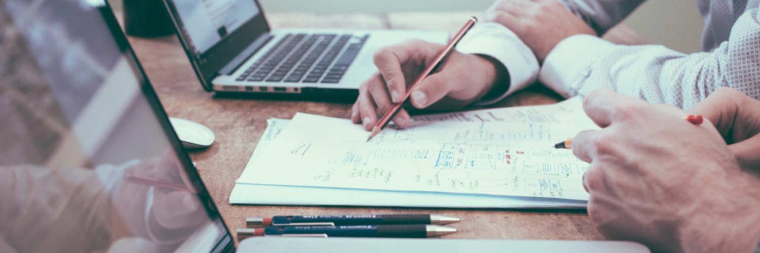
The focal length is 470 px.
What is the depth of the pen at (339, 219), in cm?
41.7
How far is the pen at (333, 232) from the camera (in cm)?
40.2
